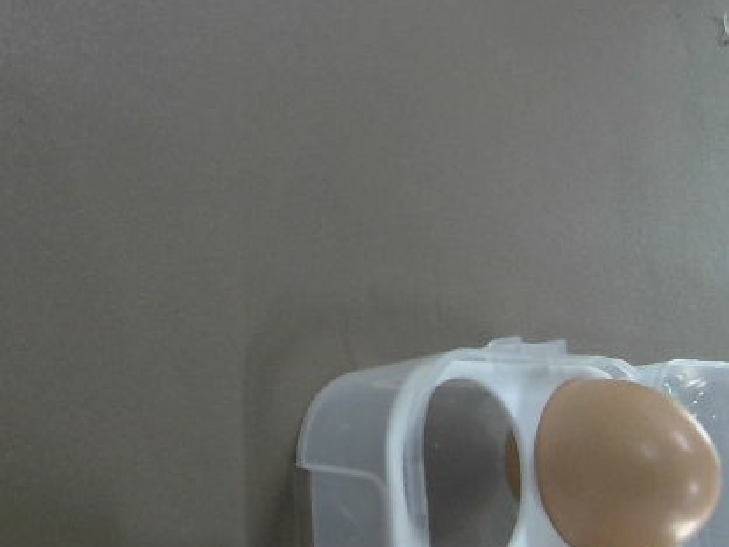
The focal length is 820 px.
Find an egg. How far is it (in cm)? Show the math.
Location: (626, 463)
Endpoints: (537, 468), (719, 468)
Apparent size = 719 - 537 = 182 px
Real size ≈ 3.9 cm
Distance from the camera = focal length × real size / apparent size = 820 × 3.9 / 182 = 17.6 cm
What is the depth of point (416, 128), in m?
0.242
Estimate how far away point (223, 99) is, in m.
0.195
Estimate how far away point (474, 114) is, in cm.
26.3
